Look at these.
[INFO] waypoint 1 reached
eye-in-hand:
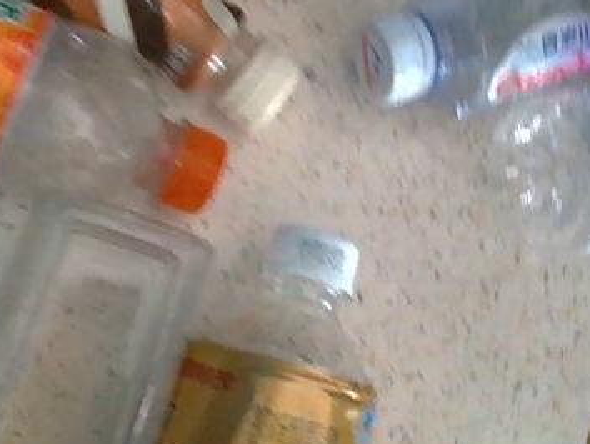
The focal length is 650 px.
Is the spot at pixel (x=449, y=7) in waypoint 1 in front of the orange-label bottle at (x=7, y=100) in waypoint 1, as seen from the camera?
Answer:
Nope.
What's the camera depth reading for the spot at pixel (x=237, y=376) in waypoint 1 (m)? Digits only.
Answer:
0.187
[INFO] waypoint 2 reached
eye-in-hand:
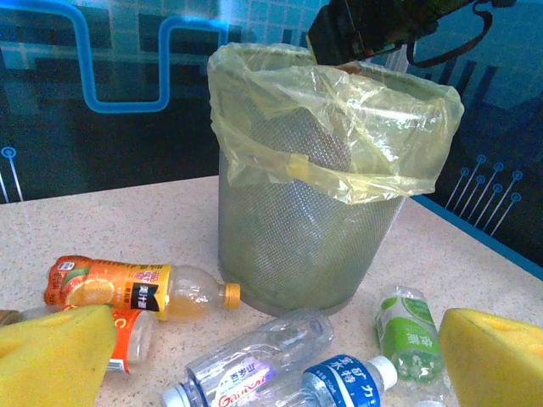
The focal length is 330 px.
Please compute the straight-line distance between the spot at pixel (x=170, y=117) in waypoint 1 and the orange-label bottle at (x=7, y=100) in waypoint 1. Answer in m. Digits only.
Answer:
0.075
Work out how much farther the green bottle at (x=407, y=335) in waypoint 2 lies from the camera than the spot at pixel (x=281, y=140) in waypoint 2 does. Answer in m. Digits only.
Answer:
0.084
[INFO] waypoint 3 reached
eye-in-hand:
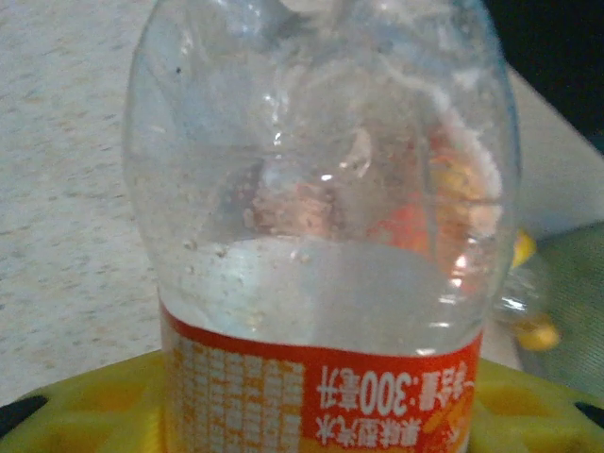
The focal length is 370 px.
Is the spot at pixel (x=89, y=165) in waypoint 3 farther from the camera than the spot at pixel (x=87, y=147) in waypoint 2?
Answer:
Nope.
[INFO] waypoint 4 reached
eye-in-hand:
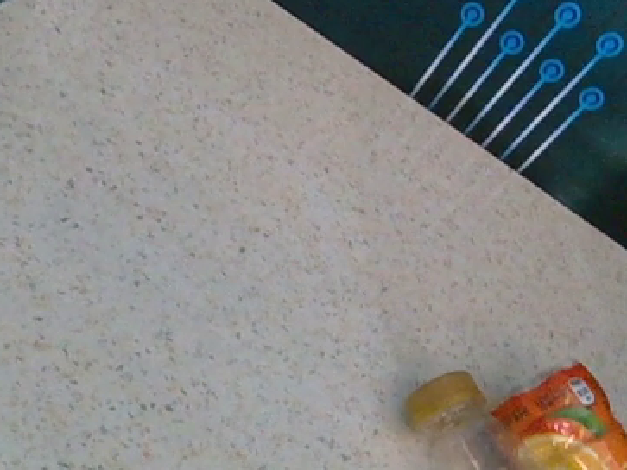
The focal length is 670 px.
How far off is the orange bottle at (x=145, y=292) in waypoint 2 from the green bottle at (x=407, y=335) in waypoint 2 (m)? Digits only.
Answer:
0.285
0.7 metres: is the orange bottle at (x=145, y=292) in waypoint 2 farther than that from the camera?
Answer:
Nope.
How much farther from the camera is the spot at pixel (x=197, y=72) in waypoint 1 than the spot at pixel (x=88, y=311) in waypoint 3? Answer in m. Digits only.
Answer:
0.040
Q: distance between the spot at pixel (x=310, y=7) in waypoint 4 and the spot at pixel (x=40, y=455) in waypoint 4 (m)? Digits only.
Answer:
0.412
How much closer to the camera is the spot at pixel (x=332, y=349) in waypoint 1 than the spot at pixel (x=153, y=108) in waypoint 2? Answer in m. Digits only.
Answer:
0.315
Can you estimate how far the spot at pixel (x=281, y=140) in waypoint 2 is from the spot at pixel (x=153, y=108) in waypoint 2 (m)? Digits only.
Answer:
0.384
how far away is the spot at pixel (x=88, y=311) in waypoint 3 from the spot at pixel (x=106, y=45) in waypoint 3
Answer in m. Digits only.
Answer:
0.162
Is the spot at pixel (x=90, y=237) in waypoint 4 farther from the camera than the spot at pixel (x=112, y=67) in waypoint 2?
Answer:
Nope.
